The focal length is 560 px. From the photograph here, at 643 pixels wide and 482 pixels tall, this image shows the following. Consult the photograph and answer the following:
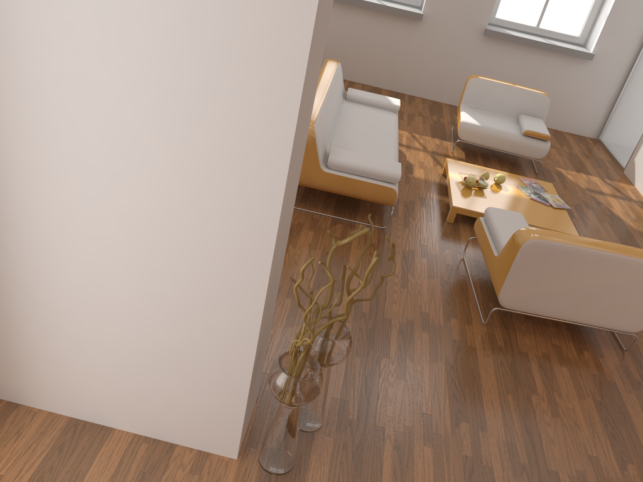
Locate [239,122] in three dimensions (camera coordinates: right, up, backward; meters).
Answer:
(-0.22, 0.32, -1.52)

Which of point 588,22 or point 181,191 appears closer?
point 181,191

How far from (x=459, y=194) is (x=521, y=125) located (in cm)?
168

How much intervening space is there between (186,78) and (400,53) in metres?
6.08

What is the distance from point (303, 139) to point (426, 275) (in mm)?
2110

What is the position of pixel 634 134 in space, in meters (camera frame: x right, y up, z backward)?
(3.54, 1.21, -6.30)

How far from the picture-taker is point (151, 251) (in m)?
1.78

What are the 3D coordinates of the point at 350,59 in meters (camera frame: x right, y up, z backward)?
(0.37, 2.35, -7.20)

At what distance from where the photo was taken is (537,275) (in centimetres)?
308

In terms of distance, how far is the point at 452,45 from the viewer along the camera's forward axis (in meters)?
6.93

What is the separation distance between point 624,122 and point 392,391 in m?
5.52

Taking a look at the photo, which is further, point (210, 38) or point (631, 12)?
point (631, 12)

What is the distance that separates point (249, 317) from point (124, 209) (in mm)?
530

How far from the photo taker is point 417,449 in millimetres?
2457

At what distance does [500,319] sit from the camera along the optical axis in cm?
342

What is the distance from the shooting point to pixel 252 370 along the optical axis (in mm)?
1981

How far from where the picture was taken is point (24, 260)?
1.88 metres

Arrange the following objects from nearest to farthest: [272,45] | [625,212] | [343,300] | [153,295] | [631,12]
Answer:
[272,45]
[153,295]
[343,300]
[625,212]
[631,12]

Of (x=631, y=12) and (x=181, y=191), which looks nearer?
(x=181, y=191)

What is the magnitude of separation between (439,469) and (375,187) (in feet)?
6.75

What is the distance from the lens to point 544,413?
2801 mm

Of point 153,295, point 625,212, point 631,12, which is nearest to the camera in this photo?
point 153,295

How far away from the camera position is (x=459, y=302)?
3.48 m
